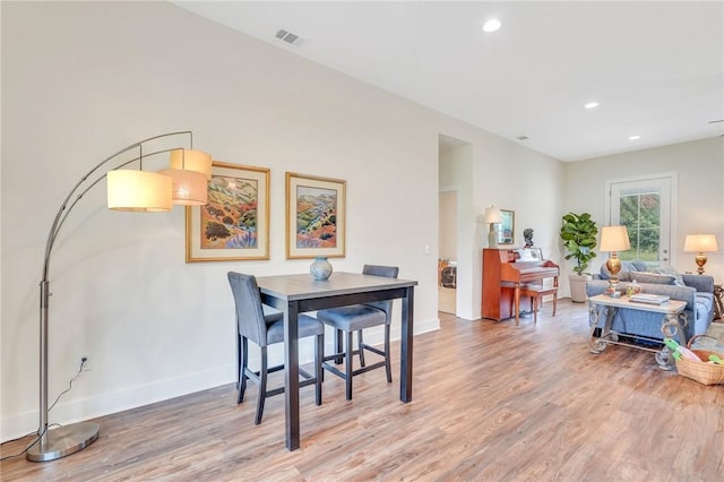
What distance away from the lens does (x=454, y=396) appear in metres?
2.70

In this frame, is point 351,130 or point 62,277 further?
point 351,130

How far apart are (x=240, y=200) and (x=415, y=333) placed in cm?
273

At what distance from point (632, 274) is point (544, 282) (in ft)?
8.01

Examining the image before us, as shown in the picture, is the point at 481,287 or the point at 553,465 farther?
the point at 481,287

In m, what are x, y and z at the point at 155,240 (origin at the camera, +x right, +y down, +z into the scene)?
(-1.57, 0.00, 2.59)

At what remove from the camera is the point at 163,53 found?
103 inches

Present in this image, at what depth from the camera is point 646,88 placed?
3947 mm

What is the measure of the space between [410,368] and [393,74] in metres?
2.97

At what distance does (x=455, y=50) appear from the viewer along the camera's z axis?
10.4ft

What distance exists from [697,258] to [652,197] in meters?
1.39

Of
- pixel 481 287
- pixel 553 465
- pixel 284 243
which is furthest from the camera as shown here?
pixel 481 287

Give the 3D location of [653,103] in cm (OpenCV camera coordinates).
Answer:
(372, -175, 436)

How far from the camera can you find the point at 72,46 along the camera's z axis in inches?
89.7

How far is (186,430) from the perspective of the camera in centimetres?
221

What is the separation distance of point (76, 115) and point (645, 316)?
559 centimetres

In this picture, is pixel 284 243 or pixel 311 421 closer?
pixel 311 421

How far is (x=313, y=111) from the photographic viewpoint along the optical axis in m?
3.46

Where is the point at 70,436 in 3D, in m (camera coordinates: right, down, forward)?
(-1.77, 1.19, 2.07)

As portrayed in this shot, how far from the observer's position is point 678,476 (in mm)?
1777

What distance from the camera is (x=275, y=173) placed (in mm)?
3180

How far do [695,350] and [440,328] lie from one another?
255cm

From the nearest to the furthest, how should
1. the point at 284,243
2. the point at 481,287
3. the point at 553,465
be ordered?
the point at 553,465, the point at 284,243, the point at 481,287
